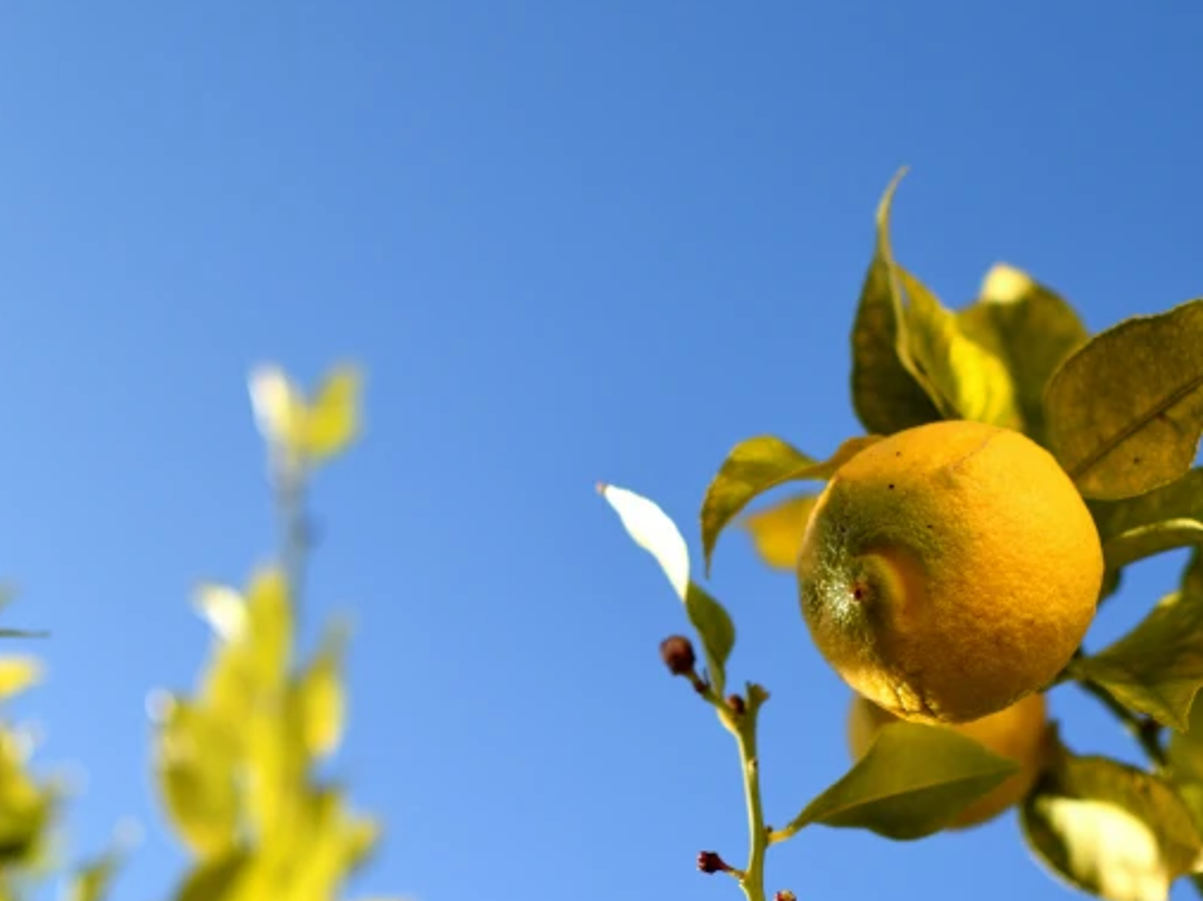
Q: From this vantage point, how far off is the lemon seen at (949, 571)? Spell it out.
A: Fifty centimetres.
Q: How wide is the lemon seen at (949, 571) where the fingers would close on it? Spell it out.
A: Seven centimetres.
